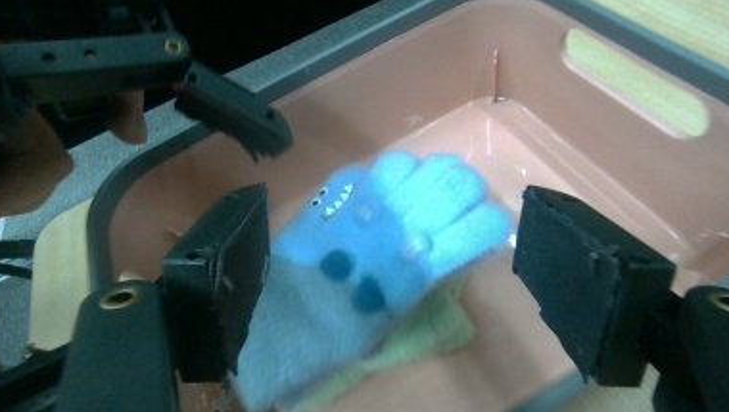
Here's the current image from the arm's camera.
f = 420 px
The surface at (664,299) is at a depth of 69 mm.
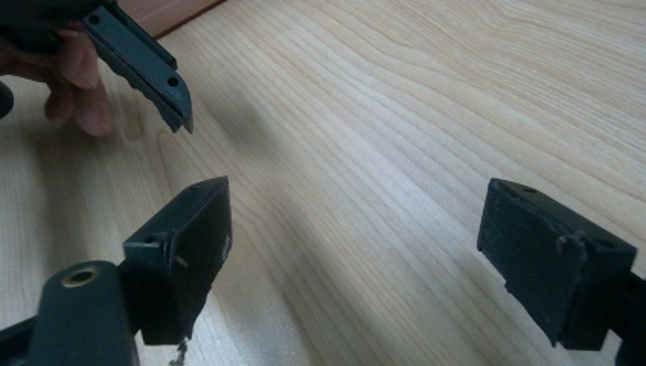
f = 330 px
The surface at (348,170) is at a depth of 139 mm.
